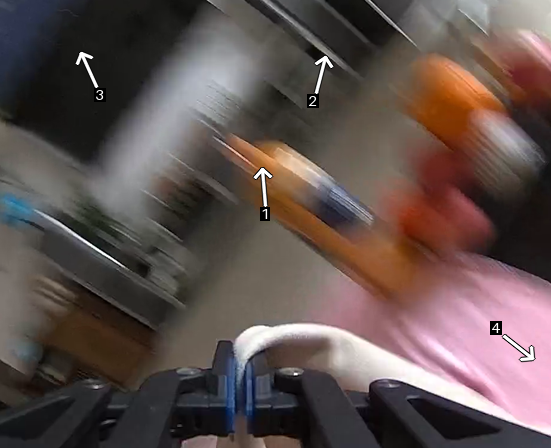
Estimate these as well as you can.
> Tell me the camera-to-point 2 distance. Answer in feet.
About 7 ft
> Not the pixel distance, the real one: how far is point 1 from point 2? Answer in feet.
About 6 ft
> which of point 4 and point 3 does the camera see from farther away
Point 3
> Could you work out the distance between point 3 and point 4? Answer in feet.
About 8 ft
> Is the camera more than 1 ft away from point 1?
Yes
